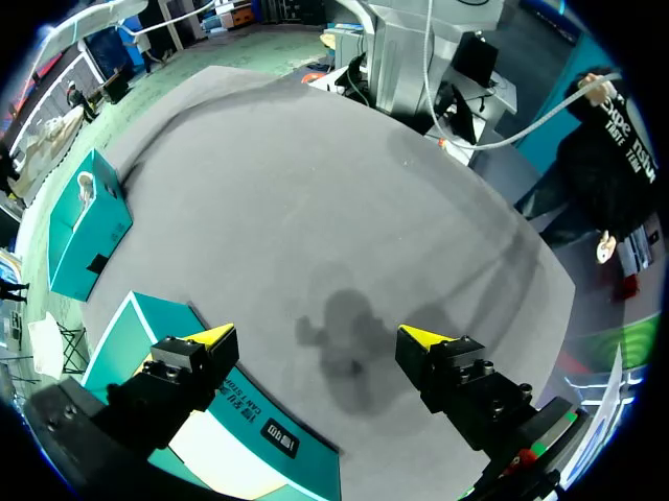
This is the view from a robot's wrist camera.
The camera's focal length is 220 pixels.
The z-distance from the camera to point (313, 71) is 180.1 cm.
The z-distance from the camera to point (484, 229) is 37.1 cm.
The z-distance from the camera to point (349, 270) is 35.0 cm.
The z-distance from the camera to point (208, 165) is 43.4 cm.
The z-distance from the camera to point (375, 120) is 46.7 cm.
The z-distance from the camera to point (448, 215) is 38.1 cm.
